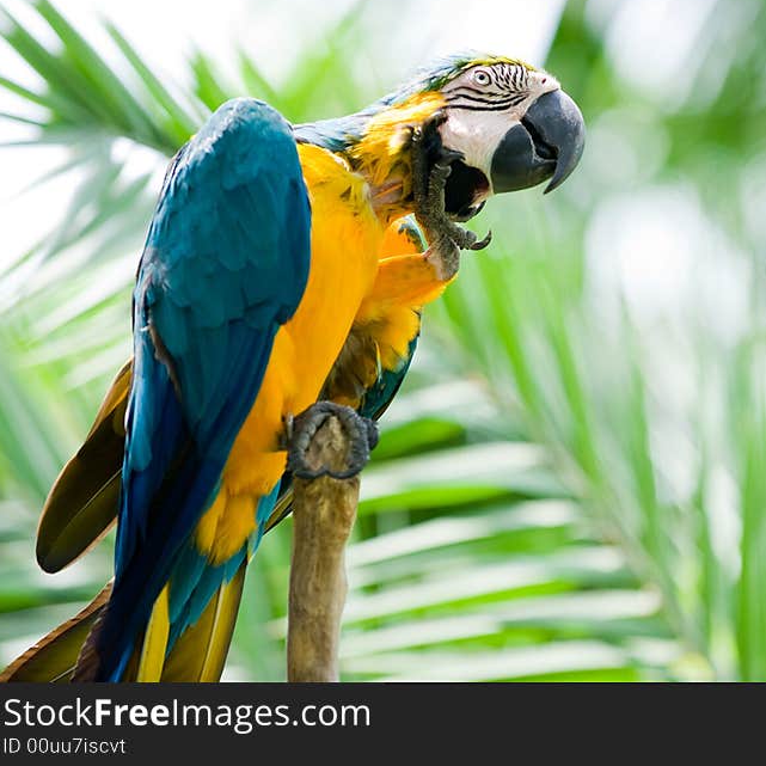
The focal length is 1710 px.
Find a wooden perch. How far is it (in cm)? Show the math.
Position in the image: (320, 558)
Opposite edges: (308, 680), (332, 417)
Apparent size = √((332 − 308)² + (680 − 417)²) = 264 px
True size ≈ 16.0 cm
Distance = focal length × true size ÷ apparent size = 1710 × 16.0 ÷ 264 = 103.6 cm
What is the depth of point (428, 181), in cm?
113.3
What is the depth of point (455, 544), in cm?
135.4
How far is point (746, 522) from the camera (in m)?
1.312
